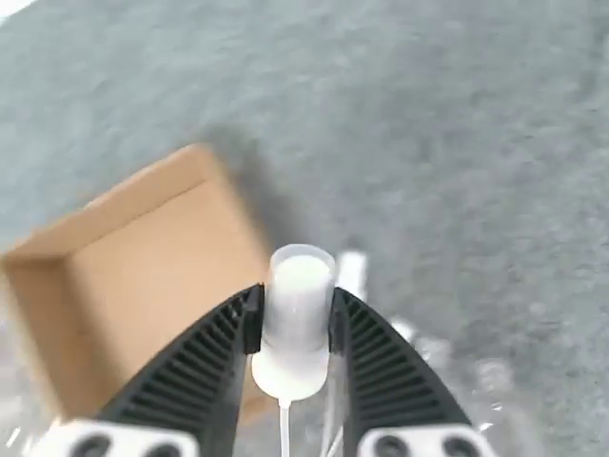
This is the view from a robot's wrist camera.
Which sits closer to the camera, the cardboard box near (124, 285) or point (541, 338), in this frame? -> point (541, 338)
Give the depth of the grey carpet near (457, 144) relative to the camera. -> approx. 275 mm
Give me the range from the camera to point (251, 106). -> approx. 303 mm
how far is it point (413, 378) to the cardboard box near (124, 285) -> approx. 265 mm
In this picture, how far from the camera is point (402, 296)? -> approx. 271 mm
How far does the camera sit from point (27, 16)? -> approx. 345 mm
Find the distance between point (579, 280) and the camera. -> approx. 256 mm
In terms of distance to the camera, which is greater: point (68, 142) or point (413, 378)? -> point (68, 142)
